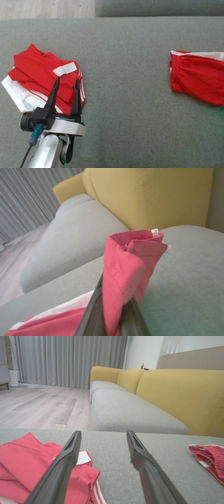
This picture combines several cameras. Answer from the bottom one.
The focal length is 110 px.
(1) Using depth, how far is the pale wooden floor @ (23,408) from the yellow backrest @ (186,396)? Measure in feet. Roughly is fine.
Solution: 6 feet.
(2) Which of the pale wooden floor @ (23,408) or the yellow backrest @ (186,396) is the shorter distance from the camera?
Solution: The yellow backrest.
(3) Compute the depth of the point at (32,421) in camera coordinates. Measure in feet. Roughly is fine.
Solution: 4 feet.
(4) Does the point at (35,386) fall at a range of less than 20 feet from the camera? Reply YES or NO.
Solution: YES.
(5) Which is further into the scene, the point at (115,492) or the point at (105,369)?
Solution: The point at (105,369).
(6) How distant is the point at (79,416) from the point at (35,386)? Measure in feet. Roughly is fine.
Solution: 7 feet.
